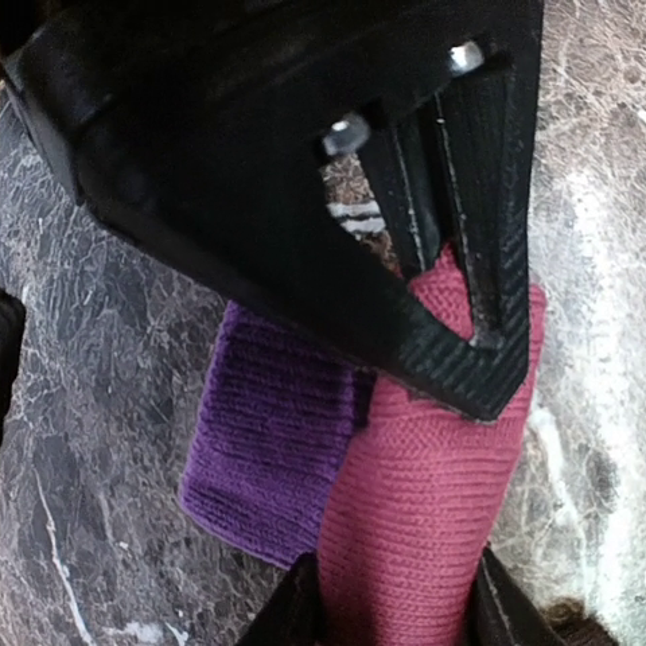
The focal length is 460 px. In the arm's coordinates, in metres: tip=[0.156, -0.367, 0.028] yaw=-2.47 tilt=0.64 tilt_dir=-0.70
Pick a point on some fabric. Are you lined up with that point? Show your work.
Fabric: pixel (416, 498)
Spot straight below the gripper: (396, 565)
Gap right in the picture ≈ 0.006 m
Gap up in the picture ≈ 0.018 m
Picture right, in the arm's axes = (cos(yaw), sin(yaw)) = (cos(-2.47), sin(-2.47)) = (-0.783, -0.622)
Picture up, in the arm's axes = (-sin(yaw), cos(yaw)) = (0.622, -0.783)
Move = gap right × picture right + gap up × picture up = 0.006 × (-0.783, -0.622) + 0.018 × (0.622, -0.783) = (0.006, -0.018) m
Goal = tip + move = (0.156, -0.367) + (0.006, -0.018) = (0.162, -0.385) m
Length of the move = √(0.006² + (-0.018)²) = 0.019 m
Lined up (within 0.02 m)? 0.019 < 0.02, so yes
